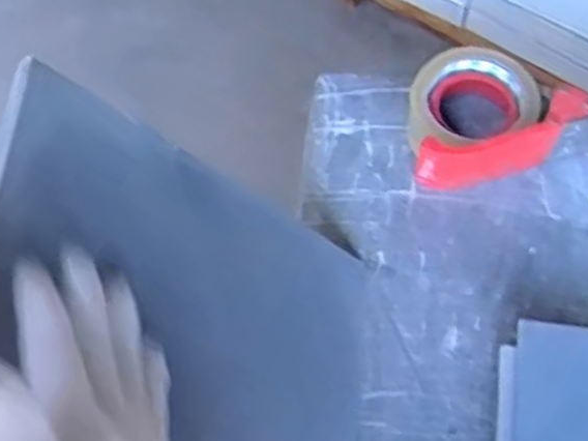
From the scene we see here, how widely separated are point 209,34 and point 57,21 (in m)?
0.297

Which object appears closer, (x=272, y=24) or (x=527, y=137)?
(x=527, y=137)

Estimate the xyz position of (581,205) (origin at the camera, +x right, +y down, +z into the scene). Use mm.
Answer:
(235, -12, 628)

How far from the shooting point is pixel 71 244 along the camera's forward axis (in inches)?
14.61

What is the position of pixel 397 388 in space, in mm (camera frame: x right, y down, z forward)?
(76, 124, 570)

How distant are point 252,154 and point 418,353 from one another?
982 mm

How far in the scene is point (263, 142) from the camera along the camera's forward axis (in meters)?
1.519

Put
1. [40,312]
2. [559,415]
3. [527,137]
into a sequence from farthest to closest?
[527,137], [559,415], [40,312]

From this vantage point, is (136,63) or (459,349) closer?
(459,349)

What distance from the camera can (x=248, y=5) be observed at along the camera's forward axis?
152.8 cm

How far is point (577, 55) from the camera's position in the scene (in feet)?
4.185

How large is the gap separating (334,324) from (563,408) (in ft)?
0.567

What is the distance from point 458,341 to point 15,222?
0.351 m

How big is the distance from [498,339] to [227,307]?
0.704ft

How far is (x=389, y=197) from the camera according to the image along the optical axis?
63.7cm

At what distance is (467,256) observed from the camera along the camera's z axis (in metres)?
0.610

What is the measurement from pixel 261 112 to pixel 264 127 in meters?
0.031

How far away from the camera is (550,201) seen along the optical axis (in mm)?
629

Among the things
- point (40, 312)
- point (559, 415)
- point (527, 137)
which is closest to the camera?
point (40, 312)

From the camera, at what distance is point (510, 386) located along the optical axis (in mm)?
543

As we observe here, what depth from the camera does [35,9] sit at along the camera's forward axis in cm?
154.8

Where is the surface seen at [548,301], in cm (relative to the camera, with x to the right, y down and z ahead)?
(19.6, 6.3, 59.2)

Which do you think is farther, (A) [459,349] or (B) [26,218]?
(A) [459,349]
